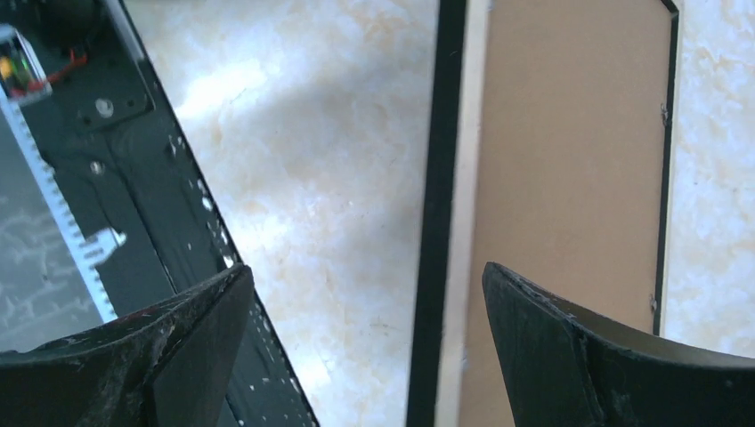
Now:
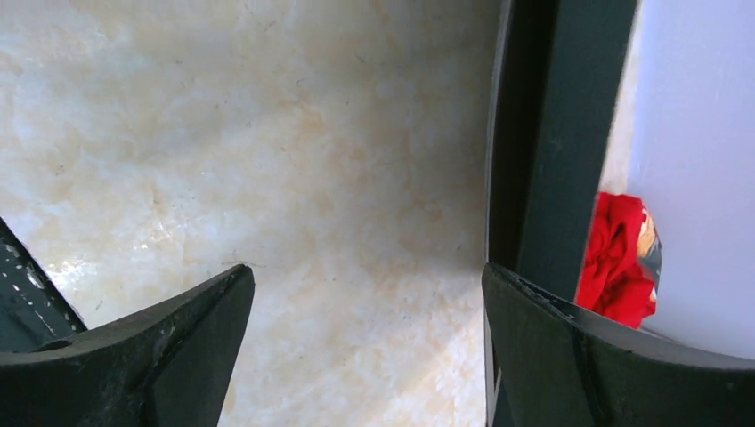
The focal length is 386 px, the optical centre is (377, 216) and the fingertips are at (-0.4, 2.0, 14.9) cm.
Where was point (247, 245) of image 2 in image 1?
[388, 312]
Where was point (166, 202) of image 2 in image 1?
[333, 280]
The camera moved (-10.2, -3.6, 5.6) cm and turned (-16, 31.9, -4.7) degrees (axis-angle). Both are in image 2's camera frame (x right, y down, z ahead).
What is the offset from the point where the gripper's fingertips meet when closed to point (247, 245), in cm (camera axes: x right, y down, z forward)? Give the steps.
Same point in image 1: (388, 312)
Lens distortion: small
Corrected for the turn = (388, 312) rotated by (16, -31.9, 4.7) degrees = (149, 197)
Shift in x = 149 − 247 = -98 px
Pixels from centre = 149 − 377 = -228 px
Depth = (focal length × move right − pixels from centre × move ahead) ÷ shift = (386 × (-10.2) − (-228) × 5.6) ÷ (-98) = (-3937.2 − (-1276.8)) ÷ (-98) = -2660.4 ÷ (-98) = 27.1 cm
Right of the camera = (x − centre x) × depth ÷ focal length = (247 − 377) × 27.1 ÷ 386 = -9.1 cm
Down from the camera = (y − centre y) × depth ÷ focal length = (245 − 216) × 27.1 ÷ 386 = 2.0 cm
Offset = (right, down, depth) − fingertips = (-9.1, 2.0, 27.1) − (-0.4, 2.0, 14.9) = (-8.7, 0.0, 12.2) cm
Is that point where the fingertips would close? no
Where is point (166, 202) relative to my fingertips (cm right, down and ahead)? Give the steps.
Same point in image 1: (333, 280)
Lens distortion: small
Corrected for the turn = (333, 280) rotated by (16, -31.9, 4.7) degrees = (69, 155)
Shift in x = 69 − 166 = -97 px
Pixels from centre = 69 − 377 = -308 px
Depth = (focal length × move right − pixels from centre × move ahead) ÷ shift = (386 × (-10.2) − (-308) × 5.6) ÷ (-97) = (-3937.2 − (-1724.8)) ÷ (-97) = -2212.4 ÷ (-97) = 22.8 cm
Right of the camera ≈ -12.6 cm
Down from the camera ≈ -0.8 cm
Offset = (right, down, depth) − fingertips = (-12.6, -0.8, 22.8) − (-0.4, 2.0, 14.9) = (-12.2, -2.8, 7.9) cm
Is that point where the fingertips would close? no
